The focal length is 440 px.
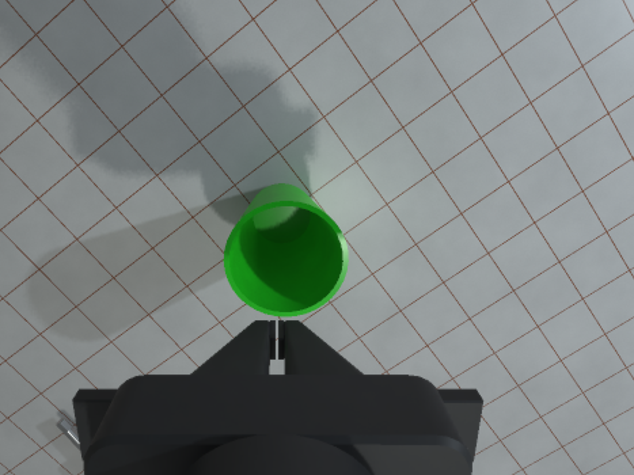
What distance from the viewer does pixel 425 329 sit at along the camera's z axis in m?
0.369

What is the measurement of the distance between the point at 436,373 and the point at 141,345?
0.799ft

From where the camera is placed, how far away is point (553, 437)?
1.375 ft

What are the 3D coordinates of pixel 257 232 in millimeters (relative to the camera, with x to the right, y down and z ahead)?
(-44, -4, 319)

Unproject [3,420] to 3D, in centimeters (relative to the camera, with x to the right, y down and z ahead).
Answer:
(-26.7, 15.5, 35.9)

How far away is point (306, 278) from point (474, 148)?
156 mm

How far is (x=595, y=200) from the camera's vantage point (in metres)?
0.346

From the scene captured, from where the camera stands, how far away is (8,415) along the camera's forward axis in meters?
0.358

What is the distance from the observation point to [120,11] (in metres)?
0.265

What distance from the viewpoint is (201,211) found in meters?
0.316

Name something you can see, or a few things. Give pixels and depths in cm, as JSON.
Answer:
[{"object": "cup", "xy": [285, 254], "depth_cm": 31.2}]

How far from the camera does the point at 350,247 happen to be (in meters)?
0.339

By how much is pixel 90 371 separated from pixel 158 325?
0.072 metres

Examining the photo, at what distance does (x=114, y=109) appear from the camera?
0.285 metres
